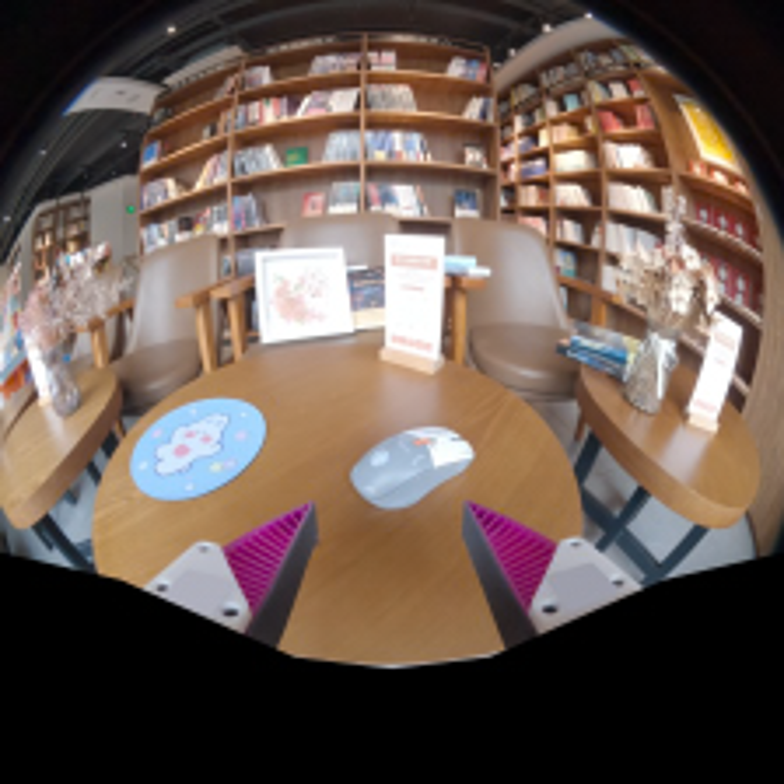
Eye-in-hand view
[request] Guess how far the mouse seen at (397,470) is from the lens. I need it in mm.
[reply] 268 mm.
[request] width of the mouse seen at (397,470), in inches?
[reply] 2.5 in.
